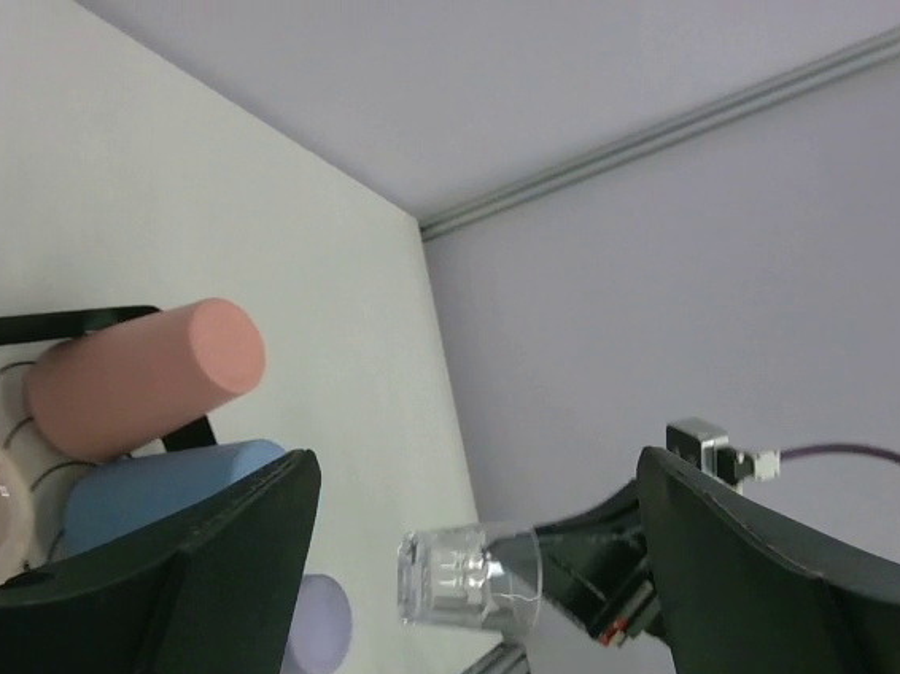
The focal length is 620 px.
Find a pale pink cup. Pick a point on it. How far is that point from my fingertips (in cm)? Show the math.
Where the fingertips would meet: at (474, 462), depth ≈ 14.9 cm
Pale pink cup: at (110, 390), depth ≈ 36.7 cm
Ahead = object depth - fingertip depth = 36.7 - 14.9 = 21.8 cm
Right of the fingertips ≈ -21.6 cm
Down from the fingertips ≈ -1.5 cm
Straight-line distance = √(ahead² + right² + down²) = √(21.8² + (-21.6)² + (-1.5)²) = 30.7 cm
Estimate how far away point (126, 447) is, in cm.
40.5
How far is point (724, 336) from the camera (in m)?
0.915
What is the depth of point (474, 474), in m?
1.057
